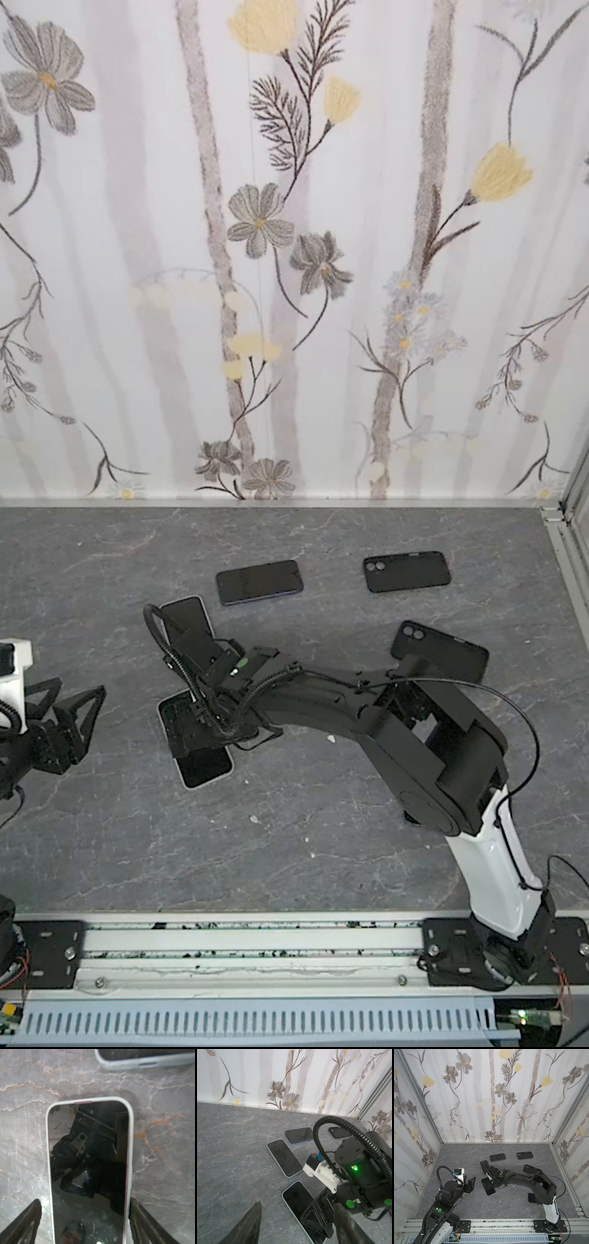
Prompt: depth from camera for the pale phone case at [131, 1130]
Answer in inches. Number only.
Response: 3.1

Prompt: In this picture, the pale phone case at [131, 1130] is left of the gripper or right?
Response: right

